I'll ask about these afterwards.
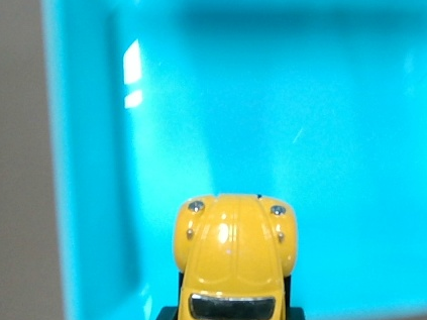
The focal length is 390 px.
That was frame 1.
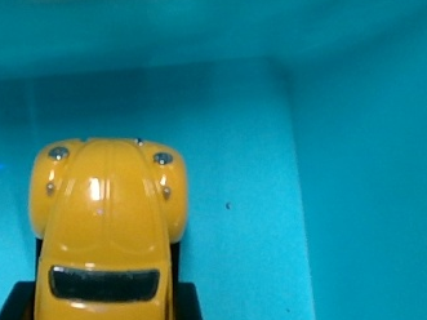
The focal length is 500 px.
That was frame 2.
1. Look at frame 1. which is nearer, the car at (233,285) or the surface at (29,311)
Should be the car at (233,285).
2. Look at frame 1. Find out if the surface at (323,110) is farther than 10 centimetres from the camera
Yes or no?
Yes
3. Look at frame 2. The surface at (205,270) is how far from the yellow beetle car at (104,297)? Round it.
Roughly 10 centimetres in a straight line.
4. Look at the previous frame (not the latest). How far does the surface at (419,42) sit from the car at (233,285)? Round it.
It comes to 32 centimetres.
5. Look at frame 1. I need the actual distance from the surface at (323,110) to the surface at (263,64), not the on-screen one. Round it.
Best guess: 7 centimetres.
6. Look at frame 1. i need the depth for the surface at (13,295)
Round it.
Around 32 centimetres.
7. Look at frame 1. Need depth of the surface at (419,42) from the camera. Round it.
It's roughly 34 centimetres from the lens.
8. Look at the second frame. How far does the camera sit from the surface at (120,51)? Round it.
19 centimetres or so.
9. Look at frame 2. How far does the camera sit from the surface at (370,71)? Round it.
The camera is 19 centimetres from the surface at (370,71).
